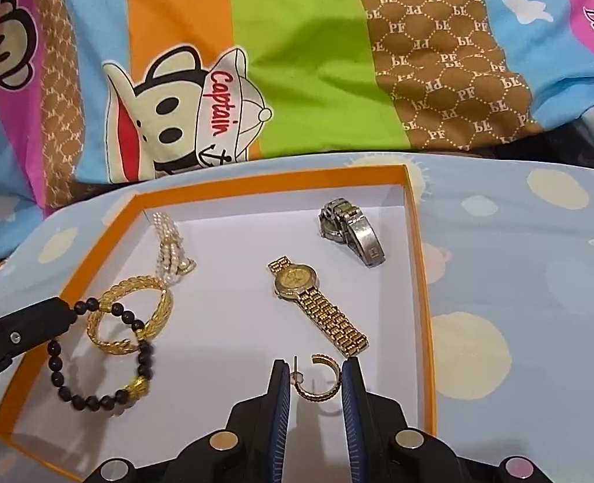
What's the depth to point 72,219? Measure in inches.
13.7
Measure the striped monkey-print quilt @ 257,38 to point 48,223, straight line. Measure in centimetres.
32.5
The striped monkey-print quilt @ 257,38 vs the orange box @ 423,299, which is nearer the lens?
orange box
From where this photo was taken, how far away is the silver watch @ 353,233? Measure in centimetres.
19.9
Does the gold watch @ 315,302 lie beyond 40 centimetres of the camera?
No.
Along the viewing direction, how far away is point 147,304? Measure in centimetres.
21.1
